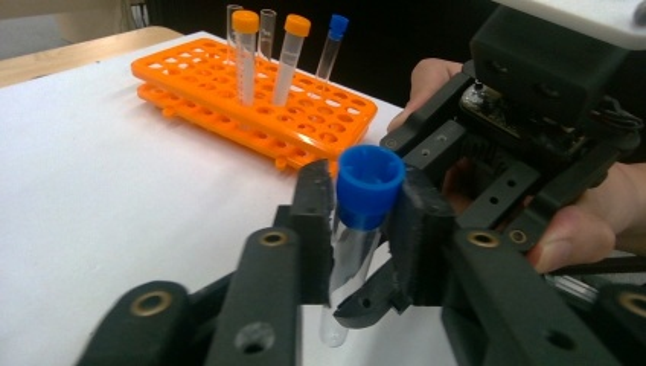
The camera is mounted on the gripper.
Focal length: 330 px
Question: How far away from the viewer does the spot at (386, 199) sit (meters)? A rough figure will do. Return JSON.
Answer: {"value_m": 0.09}

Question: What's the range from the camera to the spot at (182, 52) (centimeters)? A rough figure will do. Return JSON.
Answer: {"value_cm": 38}

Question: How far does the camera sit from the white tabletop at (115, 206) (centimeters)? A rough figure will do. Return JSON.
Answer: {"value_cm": 26}

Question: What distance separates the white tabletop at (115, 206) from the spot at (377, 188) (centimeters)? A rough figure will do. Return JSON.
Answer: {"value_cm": 25}

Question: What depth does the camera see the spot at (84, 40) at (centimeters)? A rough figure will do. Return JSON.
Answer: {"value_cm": 160}

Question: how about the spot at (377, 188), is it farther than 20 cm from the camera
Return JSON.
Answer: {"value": false}

